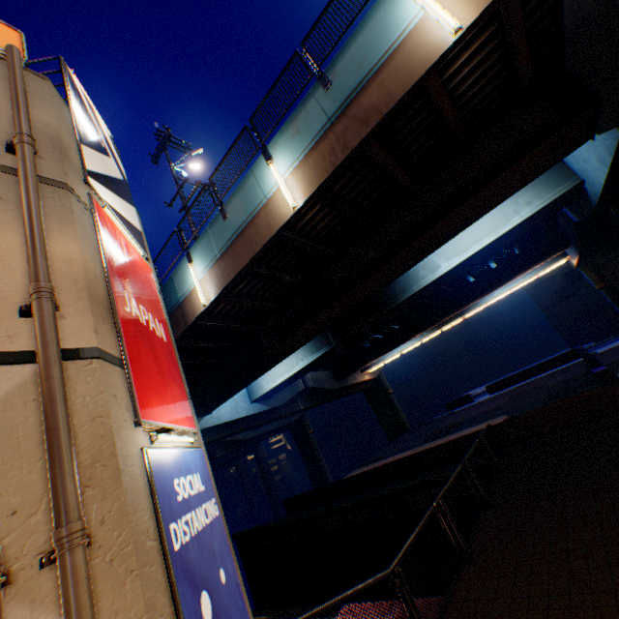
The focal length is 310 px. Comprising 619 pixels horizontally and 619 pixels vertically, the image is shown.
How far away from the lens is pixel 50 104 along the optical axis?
5738mm

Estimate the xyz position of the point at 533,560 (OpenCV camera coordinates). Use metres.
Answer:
(4.13, 4.62, 5.70)

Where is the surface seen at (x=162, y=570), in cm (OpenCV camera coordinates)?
(-165, 294, 349)

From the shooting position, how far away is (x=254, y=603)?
21031mm

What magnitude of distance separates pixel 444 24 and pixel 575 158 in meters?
8.02

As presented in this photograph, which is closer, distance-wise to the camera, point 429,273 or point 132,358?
point 132,358

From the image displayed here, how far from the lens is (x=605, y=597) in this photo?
14.2 ft

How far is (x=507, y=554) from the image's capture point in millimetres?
6207

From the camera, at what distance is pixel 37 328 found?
3348 millimetres

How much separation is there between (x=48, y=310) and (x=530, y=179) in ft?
40.7

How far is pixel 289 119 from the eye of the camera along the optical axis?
898 cm

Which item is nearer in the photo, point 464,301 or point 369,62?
point 369,62

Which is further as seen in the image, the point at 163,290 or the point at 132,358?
the point at 163,290

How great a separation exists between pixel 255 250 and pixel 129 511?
7601 mm

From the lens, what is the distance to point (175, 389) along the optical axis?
6.19 metres

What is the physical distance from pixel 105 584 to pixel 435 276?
15020mm

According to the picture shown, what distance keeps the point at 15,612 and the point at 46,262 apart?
3.36 metres

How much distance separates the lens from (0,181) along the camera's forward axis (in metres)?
4.29

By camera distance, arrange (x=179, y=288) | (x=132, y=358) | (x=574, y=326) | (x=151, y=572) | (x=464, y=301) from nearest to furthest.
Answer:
(x=151, y=572)
(x=132, y=358)
(x=179, y=288)
(x=464, y=301)
(x=574, y=326)

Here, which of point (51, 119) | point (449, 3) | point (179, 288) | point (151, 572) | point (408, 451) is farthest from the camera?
point (408, 451)

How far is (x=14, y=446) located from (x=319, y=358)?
17039 mm

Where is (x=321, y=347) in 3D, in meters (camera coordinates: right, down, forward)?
(0.74, 2.34, 18.94)

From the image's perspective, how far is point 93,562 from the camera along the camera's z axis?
2.90 metres
